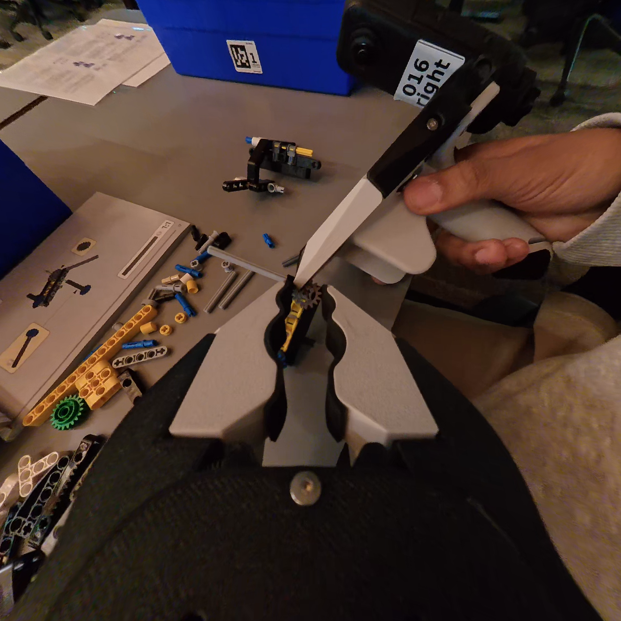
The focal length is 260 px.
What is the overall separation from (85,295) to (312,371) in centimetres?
19.6

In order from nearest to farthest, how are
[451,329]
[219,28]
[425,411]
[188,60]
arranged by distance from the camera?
[425,411] < [451,329] < [219,28] < [188,60]

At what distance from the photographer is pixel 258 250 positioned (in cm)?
21.9

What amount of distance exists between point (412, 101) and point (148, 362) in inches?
10.35

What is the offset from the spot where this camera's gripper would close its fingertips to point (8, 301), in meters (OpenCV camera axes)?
(-0.252, 0.007, 0.065)

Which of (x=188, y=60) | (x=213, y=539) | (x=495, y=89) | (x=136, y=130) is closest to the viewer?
(x=213, y=539)

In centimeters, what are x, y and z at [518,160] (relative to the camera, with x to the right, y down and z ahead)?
(10.4, -7.5, 13.0)

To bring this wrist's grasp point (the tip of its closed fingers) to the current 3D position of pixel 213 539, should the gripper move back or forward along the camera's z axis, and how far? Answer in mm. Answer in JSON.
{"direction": "back", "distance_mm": 109}

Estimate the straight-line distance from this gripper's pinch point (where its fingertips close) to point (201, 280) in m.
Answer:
0.11

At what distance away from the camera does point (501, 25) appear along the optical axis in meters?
1.73

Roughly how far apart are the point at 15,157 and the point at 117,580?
0.32 metres

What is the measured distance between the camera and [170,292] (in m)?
0.21

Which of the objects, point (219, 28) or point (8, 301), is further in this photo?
point (219, 28)

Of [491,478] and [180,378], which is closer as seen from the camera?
[491,478]

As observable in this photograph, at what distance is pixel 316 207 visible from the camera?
0.765 feet

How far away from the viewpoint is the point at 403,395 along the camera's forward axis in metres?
0.07

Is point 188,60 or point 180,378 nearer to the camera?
point 180,378

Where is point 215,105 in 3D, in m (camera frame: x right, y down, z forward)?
(-0.119, -0.258, 0.328)

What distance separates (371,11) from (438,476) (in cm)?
22.4

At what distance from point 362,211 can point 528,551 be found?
12.7 cm

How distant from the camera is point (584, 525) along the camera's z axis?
0.09 m

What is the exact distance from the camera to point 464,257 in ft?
0.53

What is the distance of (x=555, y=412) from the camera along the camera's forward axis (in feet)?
0.39

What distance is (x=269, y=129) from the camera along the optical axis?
294mm

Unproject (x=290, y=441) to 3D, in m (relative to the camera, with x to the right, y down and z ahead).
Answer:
(-0.012, 0.077, 0.154)

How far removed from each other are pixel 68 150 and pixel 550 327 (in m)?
0.54

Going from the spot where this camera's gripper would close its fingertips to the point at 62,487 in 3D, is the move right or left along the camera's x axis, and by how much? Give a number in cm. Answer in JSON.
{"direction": "left", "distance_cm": 14.0}
